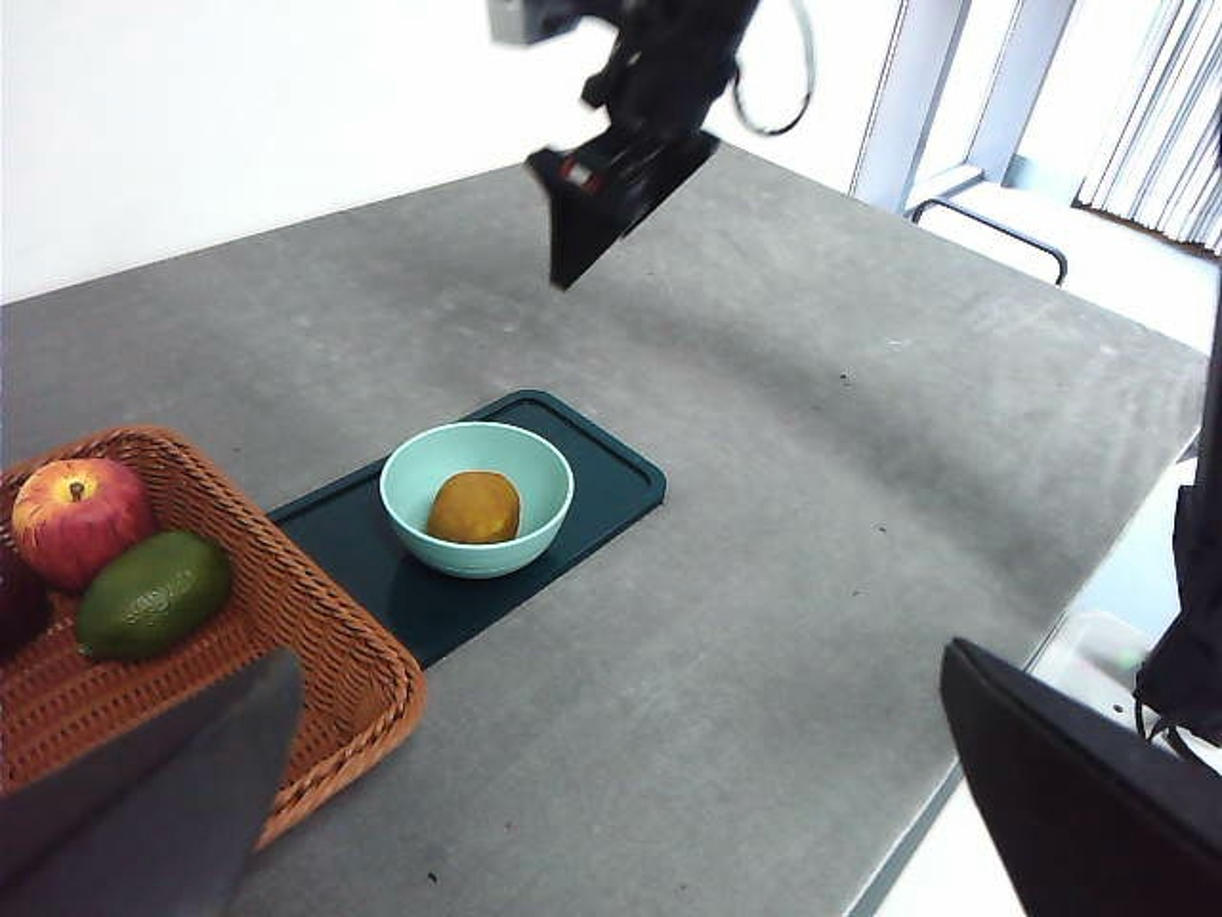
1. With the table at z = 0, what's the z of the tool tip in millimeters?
334
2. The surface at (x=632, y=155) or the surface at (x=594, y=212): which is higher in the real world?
surface at (x=632, y=155)
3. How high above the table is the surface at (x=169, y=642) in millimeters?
31
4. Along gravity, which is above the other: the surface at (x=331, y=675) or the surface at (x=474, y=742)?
surface at (x=331, y=675)
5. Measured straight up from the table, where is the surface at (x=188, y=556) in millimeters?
62
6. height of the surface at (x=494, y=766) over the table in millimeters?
0
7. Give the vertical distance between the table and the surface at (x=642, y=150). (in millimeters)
238
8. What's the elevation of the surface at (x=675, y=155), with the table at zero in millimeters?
233
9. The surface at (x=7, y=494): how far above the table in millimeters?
61
